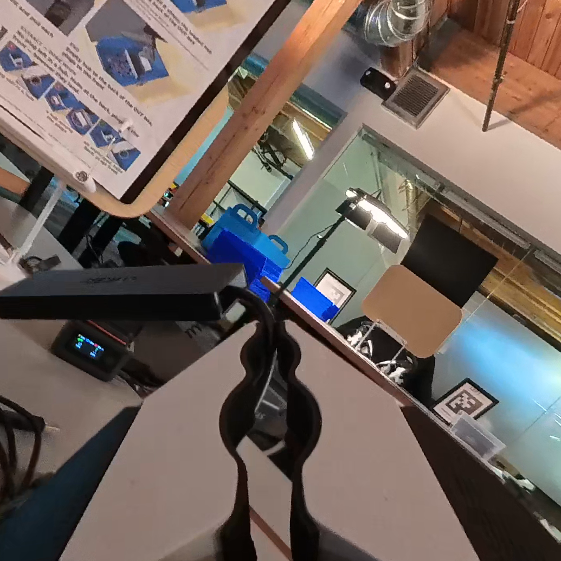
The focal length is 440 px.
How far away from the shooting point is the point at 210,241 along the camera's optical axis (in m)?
2.46

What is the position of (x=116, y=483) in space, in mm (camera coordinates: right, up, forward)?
(-29, -37, 72)

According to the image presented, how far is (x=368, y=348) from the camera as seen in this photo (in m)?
2.17

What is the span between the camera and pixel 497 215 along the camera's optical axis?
383.2 cm

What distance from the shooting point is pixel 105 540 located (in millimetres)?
61

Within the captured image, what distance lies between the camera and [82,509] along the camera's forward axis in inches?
2.61

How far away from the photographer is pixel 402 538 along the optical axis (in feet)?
0.20

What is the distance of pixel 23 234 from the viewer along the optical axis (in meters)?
0.75

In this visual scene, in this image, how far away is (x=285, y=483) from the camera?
589mm

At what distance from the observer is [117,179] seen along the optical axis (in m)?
0.55

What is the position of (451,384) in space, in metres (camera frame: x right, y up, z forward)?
(1.446, -0.915, 3.600)
